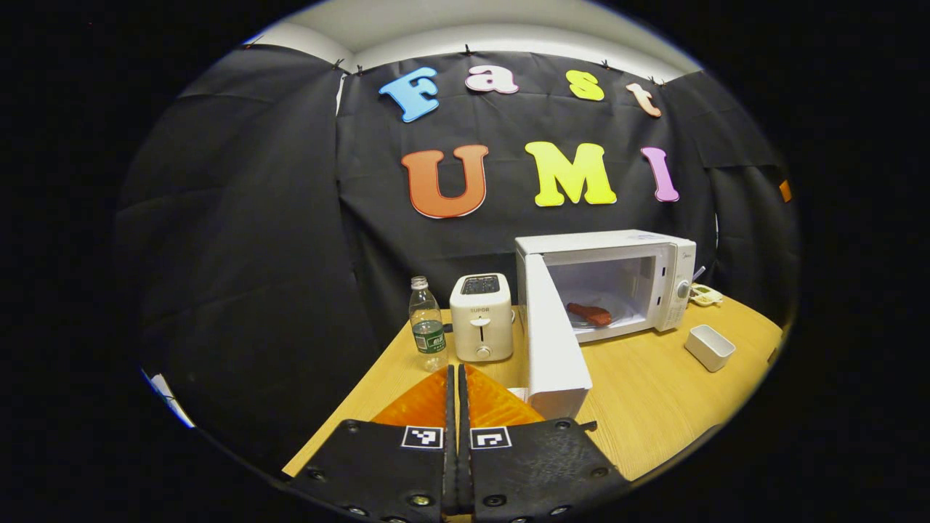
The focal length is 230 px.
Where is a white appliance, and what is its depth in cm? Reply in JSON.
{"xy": [479, 300], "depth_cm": 42.3}
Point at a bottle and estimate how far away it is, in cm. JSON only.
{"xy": [424, 307], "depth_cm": 39.9}
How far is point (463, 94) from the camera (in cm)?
69.5
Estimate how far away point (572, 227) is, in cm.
77.4
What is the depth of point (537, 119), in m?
0.705
